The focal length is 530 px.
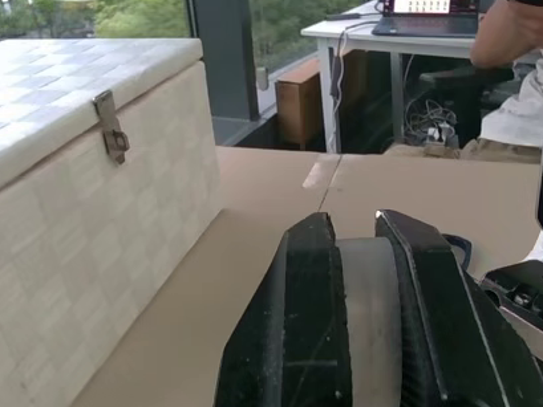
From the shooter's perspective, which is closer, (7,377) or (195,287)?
(7,377)

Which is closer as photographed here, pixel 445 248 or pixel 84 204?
pixel 445 248

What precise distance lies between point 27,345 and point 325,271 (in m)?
0.30

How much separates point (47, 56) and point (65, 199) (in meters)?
0.20

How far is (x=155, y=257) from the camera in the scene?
45.0cm

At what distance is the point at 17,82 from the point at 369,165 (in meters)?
0.39

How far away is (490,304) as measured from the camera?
6.9 centimetres

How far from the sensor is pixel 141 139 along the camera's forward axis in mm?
412

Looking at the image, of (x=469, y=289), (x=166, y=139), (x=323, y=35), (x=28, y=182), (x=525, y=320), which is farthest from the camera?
(x=323, y=35)

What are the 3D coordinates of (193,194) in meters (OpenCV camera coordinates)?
(-0.073, -0.009, 0.503)

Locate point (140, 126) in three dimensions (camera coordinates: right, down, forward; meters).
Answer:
(-0.099, -0.059, 0.409)

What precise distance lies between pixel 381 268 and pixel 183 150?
41.3 cm

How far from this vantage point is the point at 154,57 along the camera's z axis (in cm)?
43.5

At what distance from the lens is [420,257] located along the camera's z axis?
3.04 inches

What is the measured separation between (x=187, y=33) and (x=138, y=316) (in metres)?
1.18

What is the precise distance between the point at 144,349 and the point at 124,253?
0.242ft

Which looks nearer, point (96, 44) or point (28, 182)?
point (28, 182)

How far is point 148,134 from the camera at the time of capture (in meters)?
0.42

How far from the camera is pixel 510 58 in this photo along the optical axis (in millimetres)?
1043

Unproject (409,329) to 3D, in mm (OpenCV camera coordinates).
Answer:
(19, 17, 70)

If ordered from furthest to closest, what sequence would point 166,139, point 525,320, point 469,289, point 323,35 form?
point 323,35 → point 166,139 → point 525,320 → point 469,289

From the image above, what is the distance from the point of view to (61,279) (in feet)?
1.13

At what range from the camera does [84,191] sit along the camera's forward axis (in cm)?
35.6
